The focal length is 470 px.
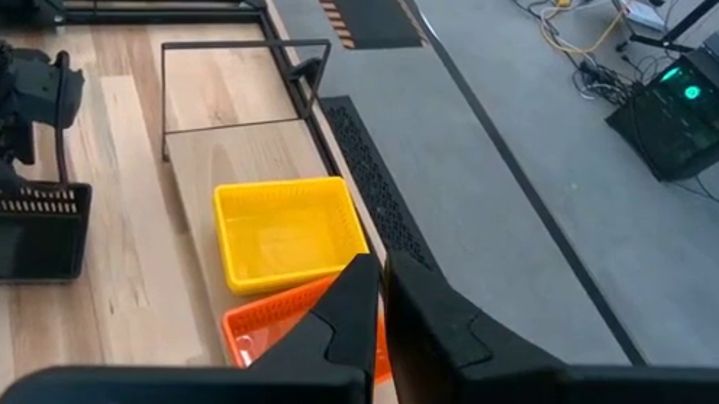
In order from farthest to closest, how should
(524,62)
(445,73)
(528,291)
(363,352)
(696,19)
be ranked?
(696,19) > (524,62) > (445,73) > (528,291) > (363,352)

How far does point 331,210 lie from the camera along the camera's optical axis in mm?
553

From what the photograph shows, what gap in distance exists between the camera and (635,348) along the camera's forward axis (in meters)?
1.919

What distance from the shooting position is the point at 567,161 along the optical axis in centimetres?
241.5

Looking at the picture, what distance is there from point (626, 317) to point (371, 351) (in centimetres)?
226.1

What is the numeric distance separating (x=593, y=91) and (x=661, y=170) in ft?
1.987

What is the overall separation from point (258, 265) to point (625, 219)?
227.4cm

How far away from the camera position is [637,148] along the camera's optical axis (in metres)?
2.670

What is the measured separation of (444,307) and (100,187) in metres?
0.596

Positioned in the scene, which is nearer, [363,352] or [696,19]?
[363,352]

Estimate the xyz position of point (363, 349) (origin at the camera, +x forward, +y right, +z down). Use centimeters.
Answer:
(6.3, 0.0, 2.0)

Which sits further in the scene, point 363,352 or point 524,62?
point 524,62

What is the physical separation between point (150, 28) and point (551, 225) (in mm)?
1871

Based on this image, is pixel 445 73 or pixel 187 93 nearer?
pixel 187 93

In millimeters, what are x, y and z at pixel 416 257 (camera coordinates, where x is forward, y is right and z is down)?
(1024, 121, 118)

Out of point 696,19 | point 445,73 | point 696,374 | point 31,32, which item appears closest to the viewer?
point 696,374

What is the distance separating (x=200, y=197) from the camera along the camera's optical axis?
562mm

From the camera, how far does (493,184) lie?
213.1 cm

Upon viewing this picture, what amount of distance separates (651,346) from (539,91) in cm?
141.1

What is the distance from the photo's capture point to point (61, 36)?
661mm

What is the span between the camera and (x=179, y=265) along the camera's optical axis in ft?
1.821

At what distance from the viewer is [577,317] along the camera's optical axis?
1894 millimetres

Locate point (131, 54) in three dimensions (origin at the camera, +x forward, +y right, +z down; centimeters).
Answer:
(68.9, -34.8, -22.5)
